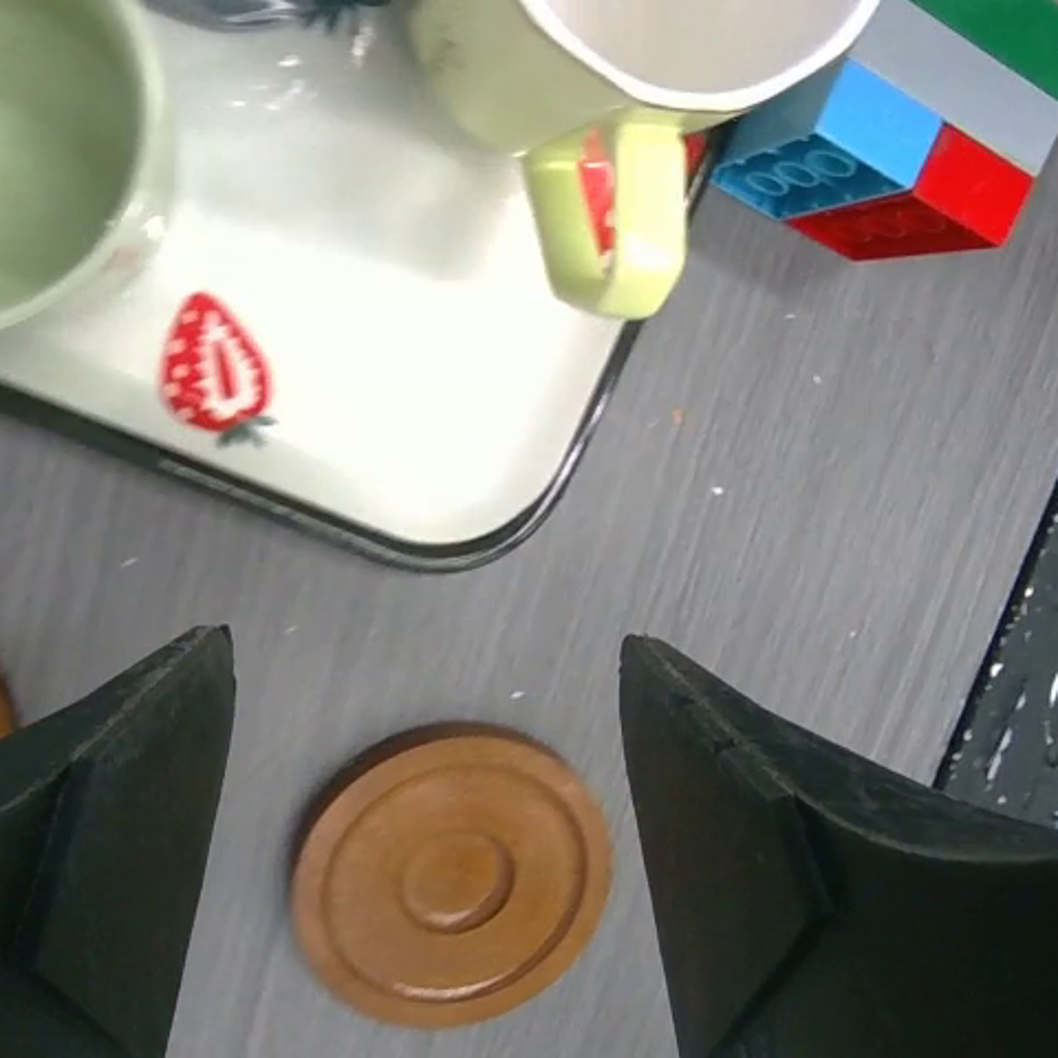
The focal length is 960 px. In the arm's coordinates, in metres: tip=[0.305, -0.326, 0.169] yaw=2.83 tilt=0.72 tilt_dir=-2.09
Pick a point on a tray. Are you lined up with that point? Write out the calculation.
Tray: at (386, 375)
Spot straight below the gripper: (346, 521)
Gap right in the picture: about 0.014 m
Gap up in the picture: about 0.042 m
Picture right, in the arm's axes = (cos(yaw), sin(yaw)) = (cos(2.83), sin(2.83)) = (-0.952, 0.307)
Picture up, in the arm's axes = (-sin(yaw), cos(yaw)) = (-0.307, -0.952)
Move = gap right * picture right + gap up * picture up = 0.014 * (-0.952, 0.307) + 0.042 * (-0.307, -0.952) = (-0.026, -0.036) m
Target = tip + move = (0.305, -0.326) + (-0.026, -0.036) = (0.279, -0.362) m
Length of the move = sqrt((-0.026)^2 + (-0.036)^2) = 0.044 m
Lined up (within 0.02 m)? 0.044 >= 0.02, so no
